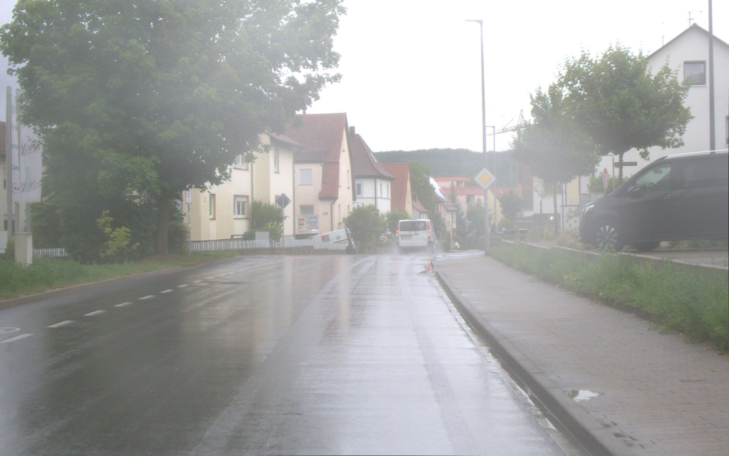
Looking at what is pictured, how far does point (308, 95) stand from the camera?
42.5 metres

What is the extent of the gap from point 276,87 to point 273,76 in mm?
3862

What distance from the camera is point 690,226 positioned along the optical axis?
83.0 feet

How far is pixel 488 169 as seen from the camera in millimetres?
45142

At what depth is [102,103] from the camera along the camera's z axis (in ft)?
124

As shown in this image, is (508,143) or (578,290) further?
(508,143)

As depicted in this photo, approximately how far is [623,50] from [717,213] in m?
6.78

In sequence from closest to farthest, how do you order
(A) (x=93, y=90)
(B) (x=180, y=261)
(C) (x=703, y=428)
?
(C) (x=703, y=428) → (B) (x=180, y=261) → (A) (x=93, y=90)

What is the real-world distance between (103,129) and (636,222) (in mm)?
17741

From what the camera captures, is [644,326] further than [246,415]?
Yes

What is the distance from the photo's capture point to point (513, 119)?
148 feet

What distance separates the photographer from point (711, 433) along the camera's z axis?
8.33m

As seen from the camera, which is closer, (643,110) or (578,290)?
(578,290)

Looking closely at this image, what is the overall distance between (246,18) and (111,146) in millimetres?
7872

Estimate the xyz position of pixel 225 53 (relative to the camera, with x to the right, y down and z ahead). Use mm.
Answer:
(-4340, -5385, 41447)

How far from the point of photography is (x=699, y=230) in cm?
2520

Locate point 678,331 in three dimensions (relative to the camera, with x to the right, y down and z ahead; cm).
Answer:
(342, 115, 1405)

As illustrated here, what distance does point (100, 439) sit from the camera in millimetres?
8655

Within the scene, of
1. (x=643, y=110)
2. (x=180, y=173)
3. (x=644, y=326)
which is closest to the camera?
(x=644, y=326)

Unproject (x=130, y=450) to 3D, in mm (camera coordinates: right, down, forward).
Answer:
(-1487, 1446, 8349)

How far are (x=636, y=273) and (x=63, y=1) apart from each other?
28.3 m

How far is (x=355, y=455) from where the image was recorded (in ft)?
26.8

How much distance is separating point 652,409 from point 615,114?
20.9 meters
